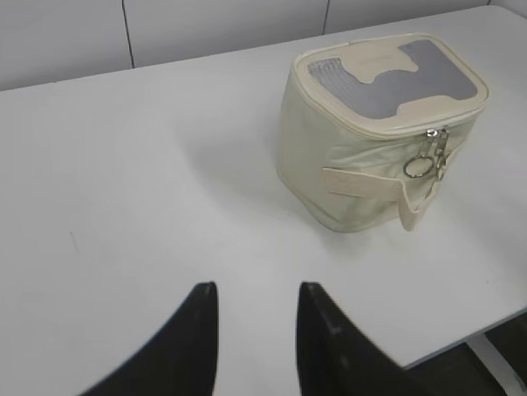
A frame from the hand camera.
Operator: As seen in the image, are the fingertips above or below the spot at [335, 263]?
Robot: below
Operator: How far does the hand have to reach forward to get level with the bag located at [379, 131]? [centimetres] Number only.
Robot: 26.4
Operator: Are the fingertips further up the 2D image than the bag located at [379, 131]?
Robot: no
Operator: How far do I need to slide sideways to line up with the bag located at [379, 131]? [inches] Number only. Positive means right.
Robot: 4.2
